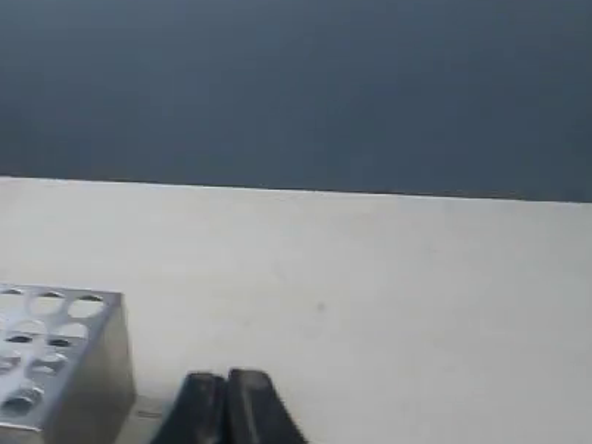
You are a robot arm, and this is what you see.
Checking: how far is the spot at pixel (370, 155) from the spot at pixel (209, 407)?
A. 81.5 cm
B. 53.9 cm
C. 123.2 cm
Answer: A
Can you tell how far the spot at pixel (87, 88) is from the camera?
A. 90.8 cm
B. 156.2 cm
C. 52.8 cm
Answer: A
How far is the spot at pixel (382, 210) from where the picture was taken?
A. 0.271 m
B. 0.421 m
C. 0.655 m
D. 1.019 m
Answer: C
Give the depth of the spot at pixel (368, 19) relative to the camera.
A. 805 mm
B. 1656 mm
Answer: A
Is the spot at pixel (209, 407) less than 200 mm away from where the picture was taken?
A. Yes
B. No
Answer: A
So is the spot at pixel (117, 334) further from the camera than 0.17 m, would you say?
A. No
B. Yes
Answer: B
